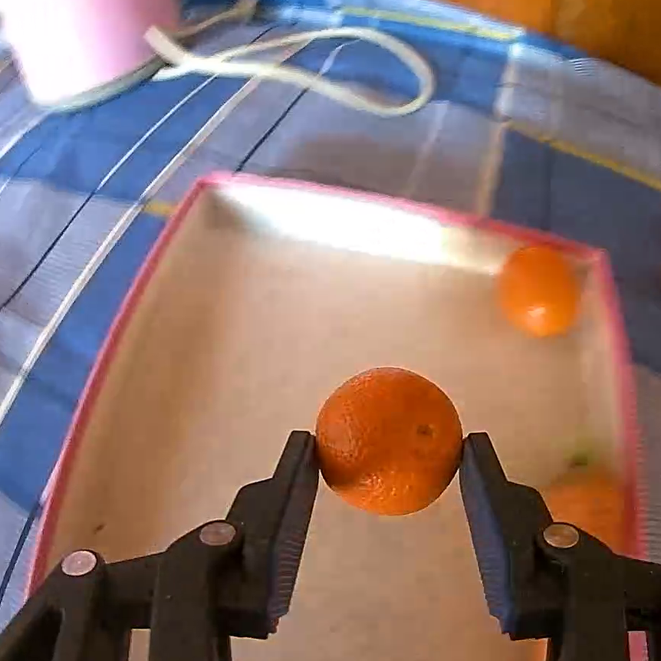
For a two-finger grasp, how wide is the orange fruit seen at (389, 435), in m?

0.035 metres

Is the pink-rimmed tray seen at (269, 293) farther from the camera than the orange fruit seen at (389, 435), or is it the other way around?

the pink-rimmed tray

